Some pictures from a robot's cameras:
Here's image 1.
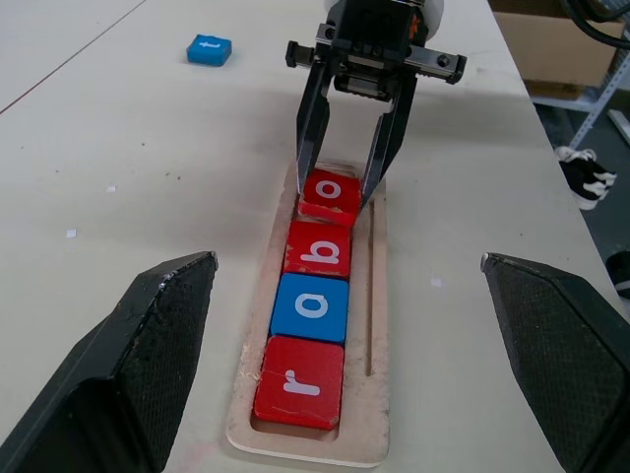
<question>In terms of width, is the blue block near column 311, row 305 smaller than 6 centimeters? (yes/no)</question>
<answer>yes</answer>
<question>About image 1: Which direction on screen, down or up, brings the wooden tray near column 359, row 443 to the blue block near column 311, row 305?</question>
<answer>up</answer>
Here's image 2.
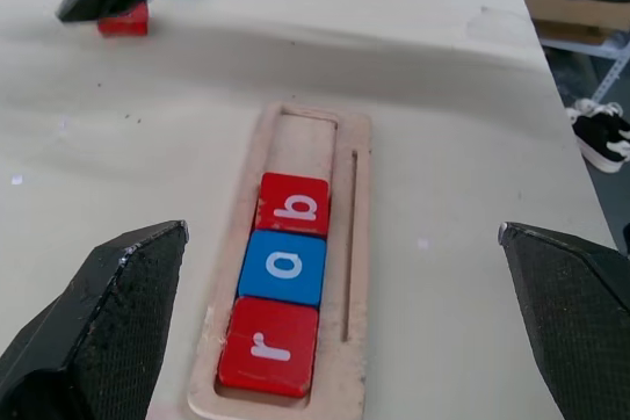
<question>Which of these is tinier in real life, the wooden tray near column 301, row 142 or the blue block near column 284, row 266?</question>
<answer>blue block</answer>
